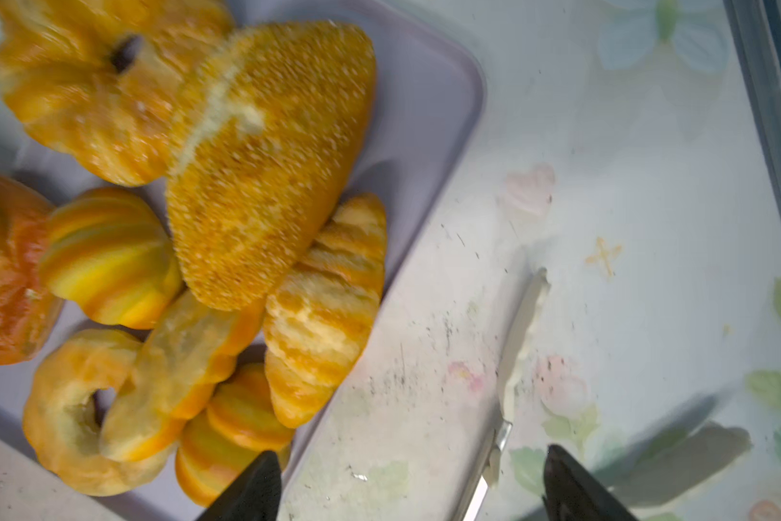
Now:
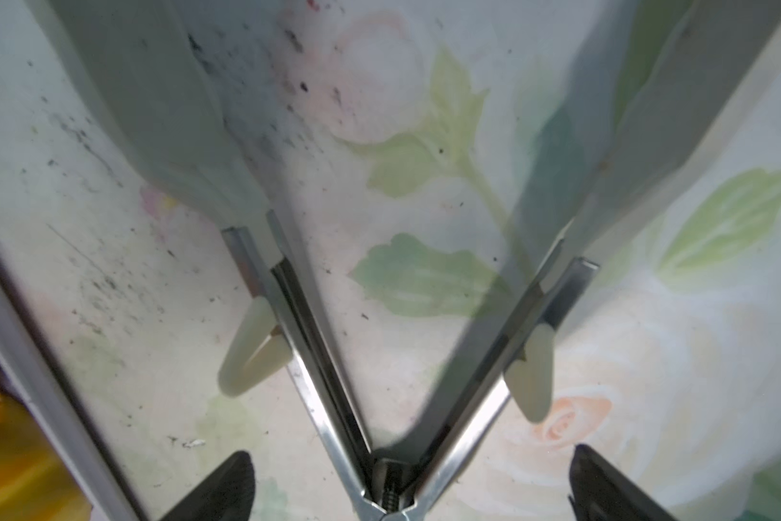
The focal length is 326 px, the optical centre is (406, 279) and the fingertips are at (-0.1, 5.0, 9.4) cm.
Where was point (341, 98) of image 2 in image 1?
[552, 391]
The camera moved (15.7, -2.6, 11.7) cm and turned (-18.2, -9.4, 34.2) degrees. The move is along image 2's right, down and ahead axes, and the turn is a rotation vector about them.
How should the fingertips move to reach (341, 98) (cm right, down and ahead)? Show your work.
Same point in image 1: (552, 391)
Lens distortion: small
Without the rotation = (552, 391) rotated by (18.2, 9.4, -34.2) degrees = (628, 170)
Disparity in x = 628 - 341 = 287 px
Pixels from centre = 628 - 406 = 222 px
Depth = (focal length * move right - pixels from centre * move ahead) / disparity = (326 * 15.7 - 222 * 11.7) / 287 = (5118.2 - 2597.4) / 287 = 2520.8 / 287 = 8.8 cm
Right of the camera: about -1.8 cm
Down from the camera: about -4.6 cm
Offset = (right, down, depth) - fingertips = (-1.8, -4.6, 8.8) - (-0.1, 5.0, 9.4) = (-1.7, -9.6, -0.6) cm
Between the fingers? no
